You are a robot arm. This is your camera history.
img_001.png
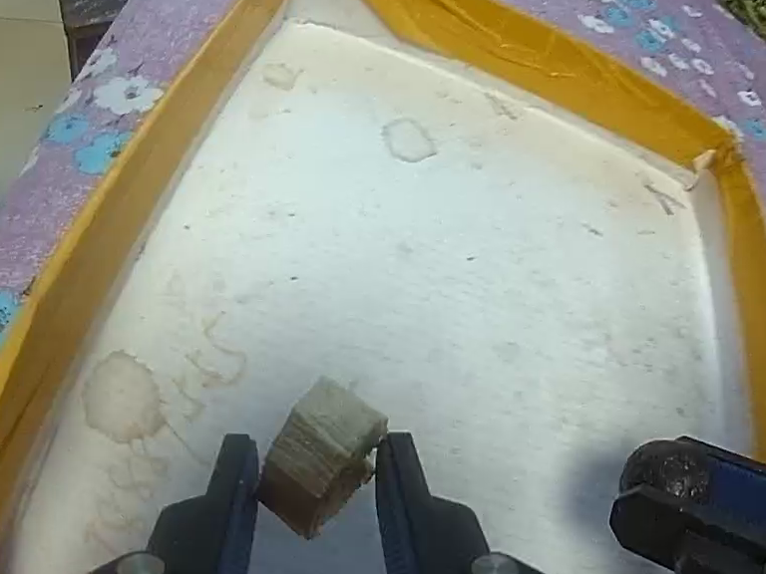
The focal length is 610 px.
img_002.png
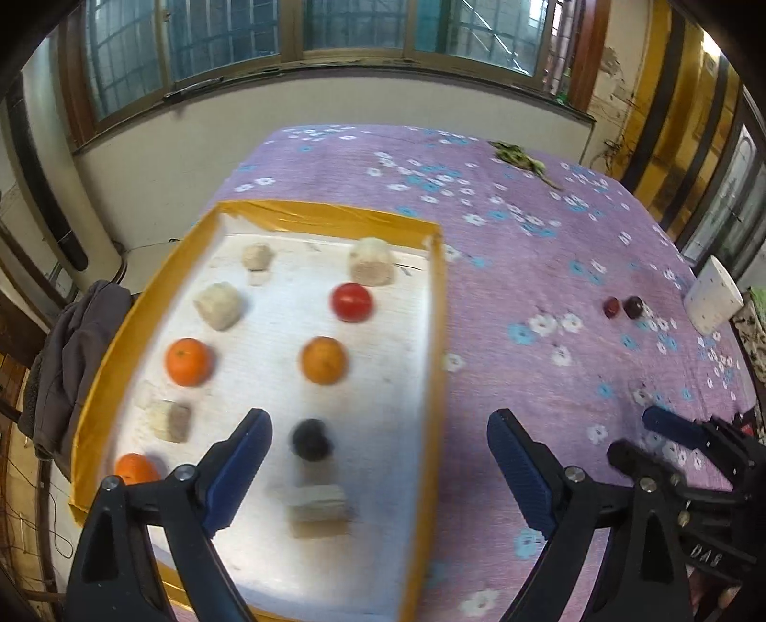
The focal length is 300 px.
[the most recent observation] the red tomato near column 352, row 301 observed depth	21.4 cm
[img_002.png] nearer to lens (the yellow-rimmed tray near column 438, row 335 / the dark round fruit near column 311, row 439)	the dark round fruit
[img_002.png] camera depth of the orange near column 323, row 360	18.2 cm
